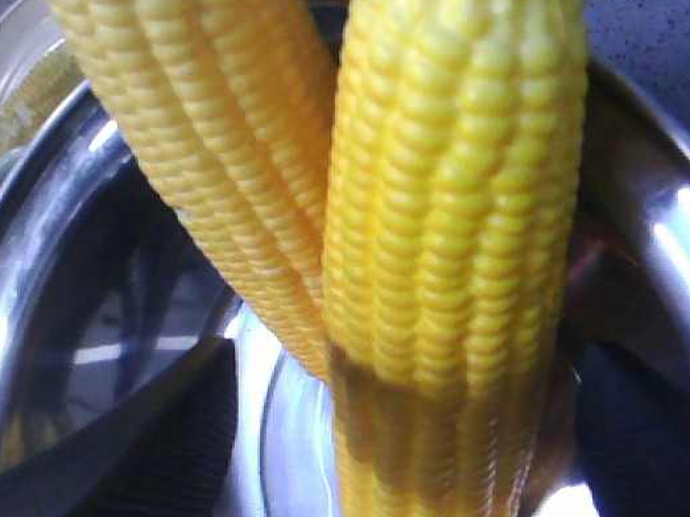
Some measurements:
Is the corn located at (459, 108) within a radius of 3 centimeters around the gripper fingertips? Yes or no? -> No.
